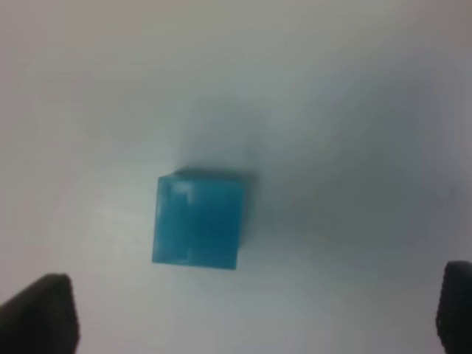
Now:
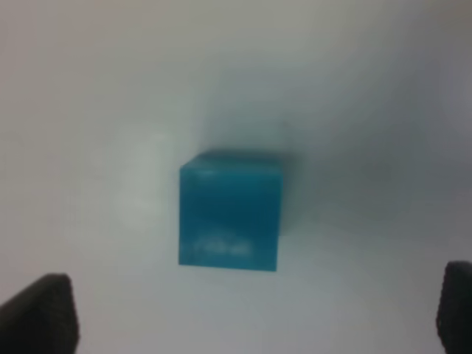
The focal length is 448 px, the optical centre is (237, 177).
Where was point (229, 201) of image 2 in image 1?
[198, 208]
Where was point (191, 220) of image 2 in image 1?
[165, 224]
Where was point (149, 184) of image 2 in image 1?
[128, 196]
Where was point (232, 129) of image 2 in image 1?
[204, 151]
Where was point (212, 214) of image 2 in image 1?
[183, 219]
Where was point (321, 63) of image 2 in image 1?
[280, 99]
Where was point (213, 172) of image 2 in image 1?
[185, 182]
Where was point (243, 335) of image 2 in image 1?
[207, 336]
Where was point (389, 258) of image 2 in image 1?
[336, 268]
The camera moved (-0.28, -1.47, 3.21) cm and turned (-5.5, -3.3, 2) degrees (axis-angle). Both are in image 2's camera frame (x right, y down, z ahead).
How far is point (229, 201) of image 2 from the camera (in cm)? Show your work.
Match in image 1: (198, 208)
Lens distortion: small
Corrected for the turn = (198, 208) rotated by (5.5, 3.3, -2) degrees = (224, 166)
Disparity in y = 166 − 201 = -35 px
Pixels from centre = 166 − 177 = -11 px
Depth = (focal length × move down − pixels from centre × move ahead) / disparity = (448 × (-1.47) − (-11) × 3.21) / (-35) = (-658.56 − (-35.31)) / (-35) = -623.25 / (-35) = 17.8 cm
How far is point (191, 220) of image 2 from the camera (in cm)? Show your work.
Match in image 1: (165, 224)
Lens distortion: small
Corrected for the turn = (165, 224) rotated by (5.5, 3.3, -2) degrees = (193, 183)
Disparity in y = 183 − 220 = -37 px
Pixels from centre = 183 − 177 = 6 px
Depth = (focal length × move down − pixels from centre × move ahead) / disparity = (448 × (-1.47) − 6 × 3.21) / (-37) = (-658.56 − 19.26) / (-37) = -677.82 / (-37) = 18.3 cm
